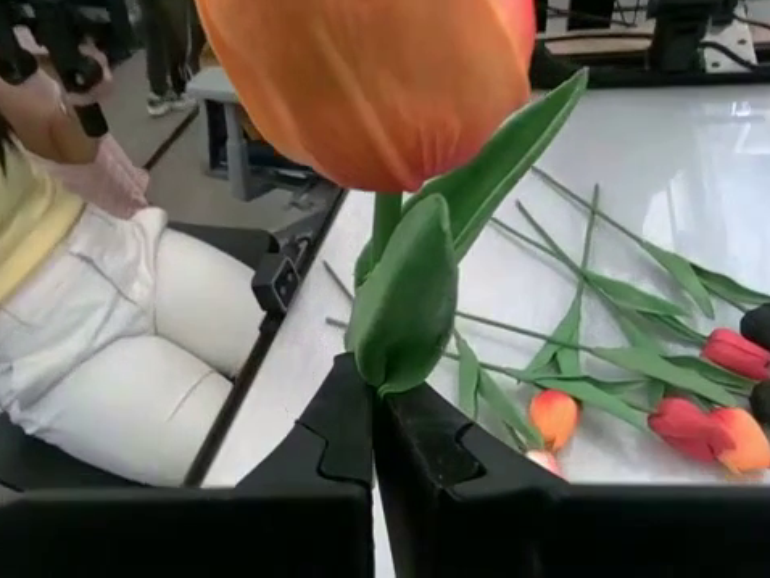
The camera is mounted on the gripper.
quick check: the small leaf seen at 637,359 or the green leaf seen at 403,309 closer to cam? Answer: green leaf
What's the biggest dimension of the green leaf seen at 403,309, in centimetres? Round it. Answer: 3
